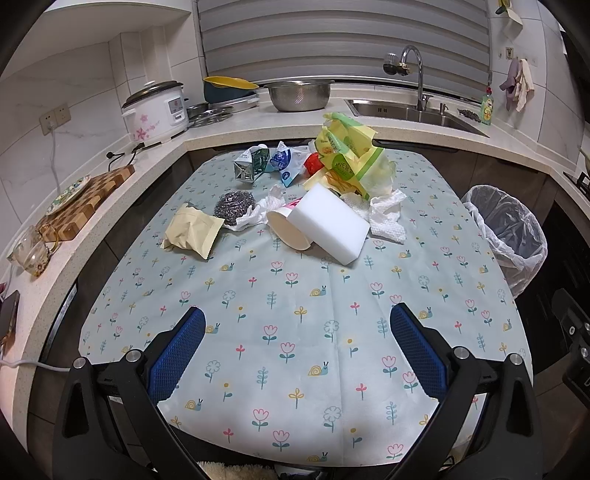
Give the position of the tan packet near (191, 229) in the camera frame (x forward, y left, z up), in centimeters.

(32.2, 15.9, 1.6)

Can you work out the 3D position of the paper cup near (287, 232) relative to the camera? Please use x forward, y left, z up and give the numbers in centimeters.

(32.4, 1.1, 1.0)

